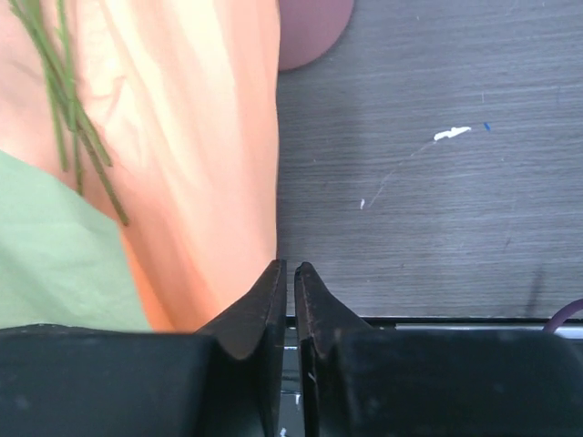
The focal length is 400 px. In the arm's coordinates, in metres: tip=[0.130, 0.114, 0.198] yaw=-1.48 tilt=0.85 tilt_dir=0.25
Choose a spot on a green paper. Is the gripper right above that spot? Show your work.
Green paper: at (29, 261)
Where the gripper would land: (332, 235)
Offset right in the image ~ -0.246 m
Offset up in the image ~ -0.020 m
Image right, in the arm's axes = (cos(yaw), sin(yaw)) = (cos(-1.48), sin(-1.48)) = (0.091, -0.996)
Image up, in the arm's axes = (-sin(yaw), cos(yaw)) = (0.996, 0.091)
Move = offset right * image right + offset up * image up = -0.246 * (0.091, -0.996) + (-0.020) * (0.996, 0.091) = (-0.042, 0.243) m
Goal = tip + move = (0.130, 0.114) + (-0.042, 0.243) = (0.088, 0.357) m
Distance to move = sqrt((-0.042)**2 + 0.243**2) = 0.247 m
Lined up (within 0.02 m)? 0.247 >= 0.02, so no
